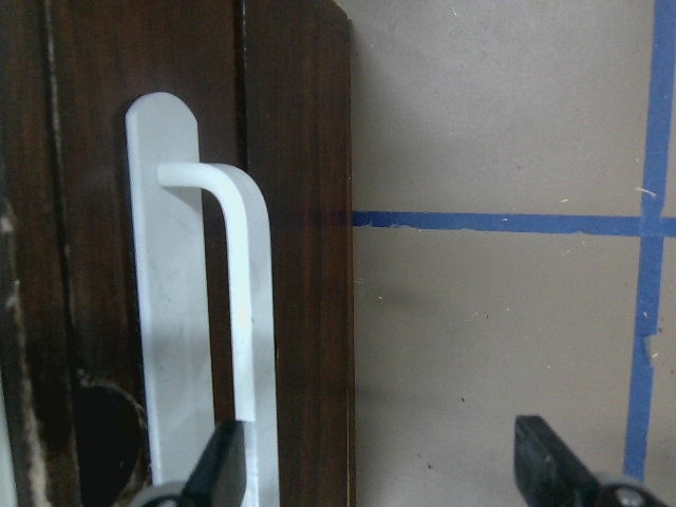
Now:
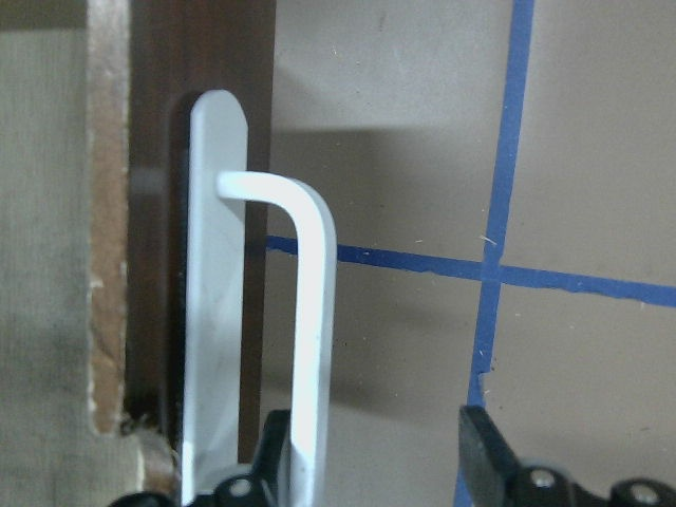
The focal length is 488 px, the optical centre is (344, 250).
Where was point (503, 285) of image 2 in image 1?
[666, 239]
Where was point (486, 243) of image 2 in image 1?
[643, 195]
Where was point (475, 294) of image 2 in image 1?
[634, 251]
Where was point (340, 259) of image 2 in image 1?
[470, 229]
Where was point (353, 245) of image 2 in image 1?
[489, 212]
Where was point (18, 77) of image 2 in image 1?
hidden
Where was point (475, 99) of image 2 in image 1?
[620, 41]
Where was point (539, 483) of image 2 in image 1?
on the gripper
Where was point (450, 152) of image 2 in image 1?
[594, 102]
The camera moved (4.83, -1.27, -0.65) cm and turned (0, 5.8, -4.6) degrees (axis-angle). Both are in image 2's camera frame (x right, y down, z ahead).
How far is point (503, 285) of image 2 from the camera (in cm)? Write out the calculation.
Same point in image 1: (666, 239)
Lens distortion: small
With the camera's turn undone = (666, 239) rotated by (0, -5.8, 4.6) degrees = (599, 262)
Disparity in x = 599 - 503 = 96 px
Pixels from centre = 599 - 344 = 255 px
Depth = (focal length * move right - pixels from centre * move ahead) / disparity = (488 * 4.83 - 255 * (-0.65)) / 96 = (2357.04 - (-165.75)) / 96 = 2522.79 / 96 = 26.3 cm
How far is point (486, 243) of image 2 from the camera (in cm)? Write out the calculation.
Same point in image 1: (643, 195)
Lens distortion: small
With the camera's turn undone = (643, 195) rotated by (0, -5.8, 4.6) degrees = (582, 219)
Disparity in x = 582 - 486 = 96 px
Pixels from centre = 582 - 344 = 238 px
Depth = (focal length * move right - pixels from centre * move ahead) / disparity = (488 * 4.83 - 238 * (-0.65)) / 96 = (2357.04 - (-154.7)) / 96 = 2511.74 / 96 = 26.2 cm
